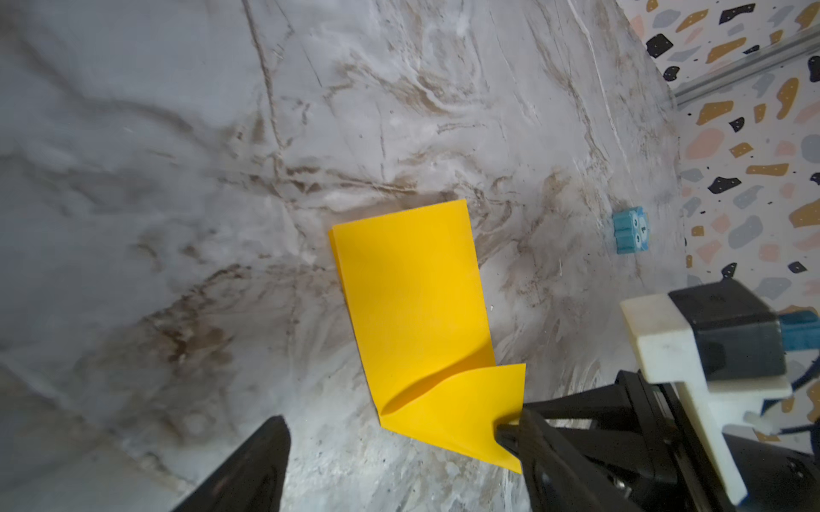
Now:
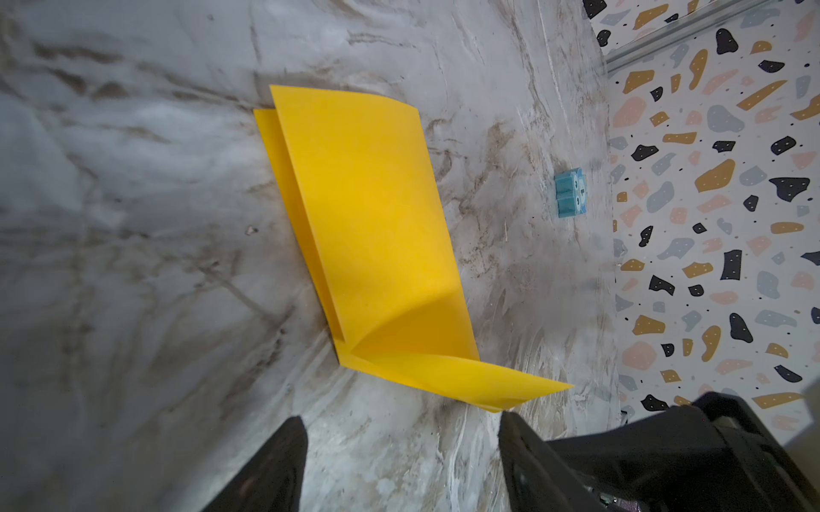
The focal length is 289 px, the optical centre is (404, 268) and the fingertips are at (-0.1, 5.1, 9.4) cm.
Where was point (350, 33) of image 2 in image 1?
[438, 125]
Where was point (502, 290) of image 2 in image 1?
[556, 320]
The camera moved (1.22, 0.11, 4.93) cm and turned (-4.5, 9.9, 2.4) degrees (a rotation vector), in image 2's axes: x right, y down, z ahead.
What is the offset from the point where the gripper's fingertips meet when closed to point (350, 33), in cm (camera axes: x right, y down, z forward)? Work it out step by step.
In image 1: (438, 125)
Lens distortion: small
Corrected for the turn = (438, 125) rotated by (4.5, -9.9, -2.4) degrees = (382, 96)
Parallax in y = 96 − 33 = 63 px
Pixels from centre = 96 − 268 = -172 px
Depth = (focal length × move down − pixels from centre × move ahead) ÷ parallax = (289 × 0.11 − (-172) × 4.93) ÷ 63 = (31.79 − (-847.96)) ÷ 63 = 879.75 ÷ 63 = 14.0 cm
Right of the camera ≈ -2.6 cm
Down from the camera ≈ -10.7 cm
Offset = (right, down, depth) − fingertips = (-2.6, -10.7, 14.0) − (-0.1, 5.1, 9.4) = (-2.5, -15.8, 4.6) cm
Is that point where the fingertips would close? no
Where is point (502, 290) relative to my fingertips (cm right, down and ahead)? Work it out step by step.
In image 1: (556, 320)
Lens distortion: small
Corrected for the turn = (556, 320) rotated by (4.5, -9.9, -2.4) degrees = (497, 289)
Parallax in x = 497 − 502 = -5 px, too small to triangulate
Depth ≈ 24.1 cm
Right of the camera = (x − centre x) × depth ÷ focal length = (502 − 404) × 24.1 ÷ 289 = 8.2 cm
Down from the camera = (y − centre y) × depth ÷ focal length = (290 − 268) × 24.1 ÷ 289 = 1.8 cm
Offset = (right, down, depth) − fingertips = (8.2, 1.8, 24.1) − (-0.1, 5.1, 9.4) = (8.3, -3.3, 14.7) cm
Is that point where the fingertips would close? no
